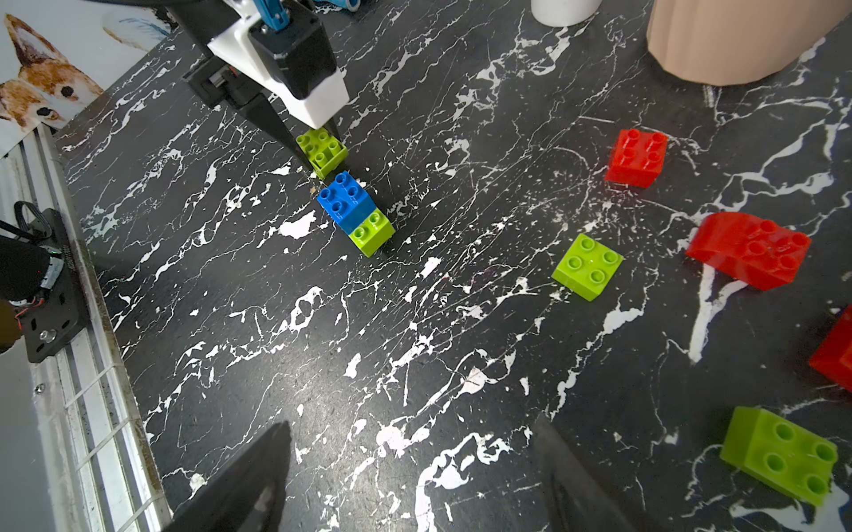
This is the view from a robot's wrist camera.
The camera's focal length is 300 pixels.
Operator: how much further does the gripper need to advance to be level with the blue brick seen at <342, 202>
[A] 3.4 in
[B] 6.1 in
Robot: [B]
Operator: Compared with the jaws, is the blue brick seen at <342, 202> on the left or the right?
[A] right
[B] left
Robot: [B]
Operator: Find the gripper-frame vertical offset from the pointing axis to the blue brick seen at <342, 202>.
[A] up: 1.2 in
[B] down: 1.2 in
Robot: [A]
